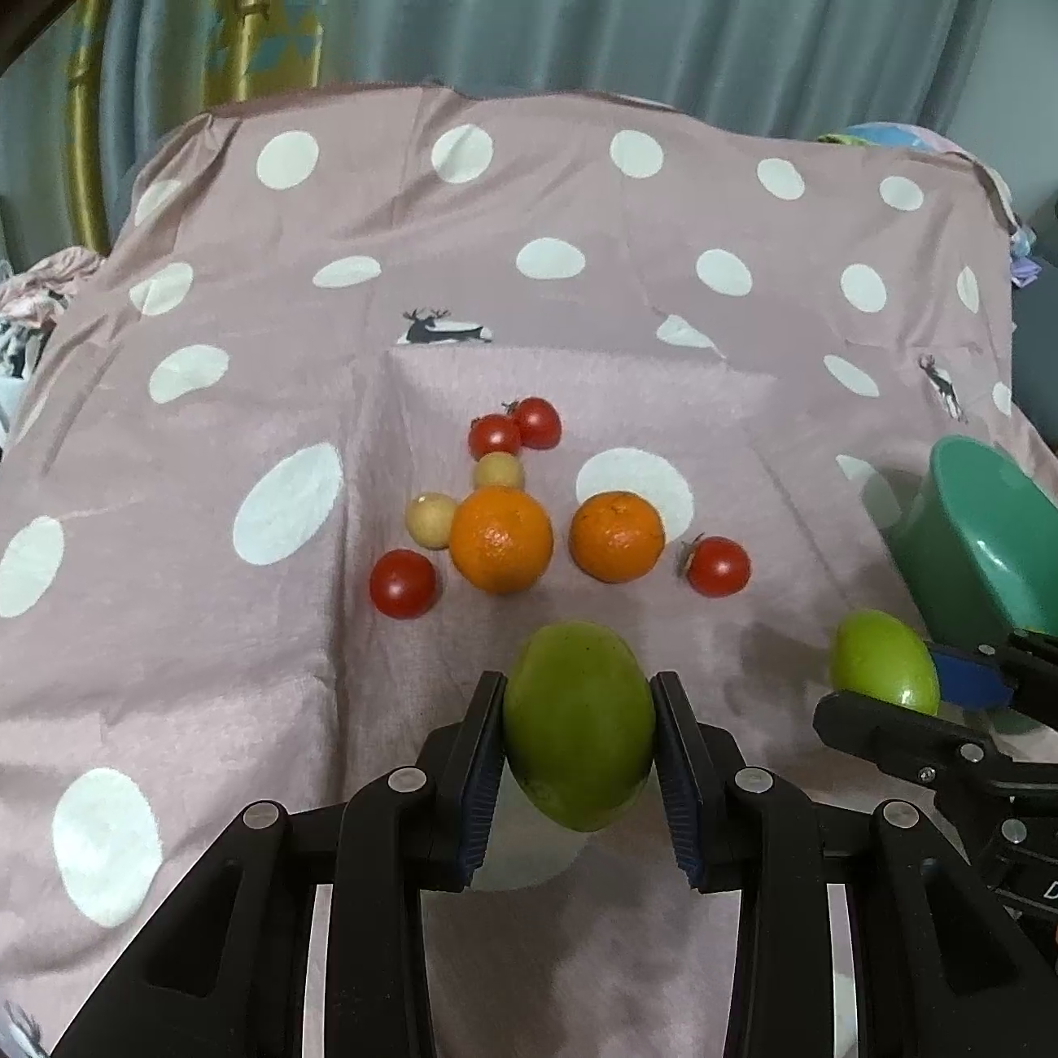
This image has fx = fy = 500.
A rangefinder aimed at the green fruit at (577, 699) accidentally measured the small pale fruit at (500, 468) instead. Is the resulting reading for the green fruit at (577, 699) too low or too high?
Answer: too high
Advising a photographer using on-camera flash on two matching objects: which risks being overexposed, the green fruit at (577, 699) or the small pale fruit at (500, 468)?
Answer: the green fruit
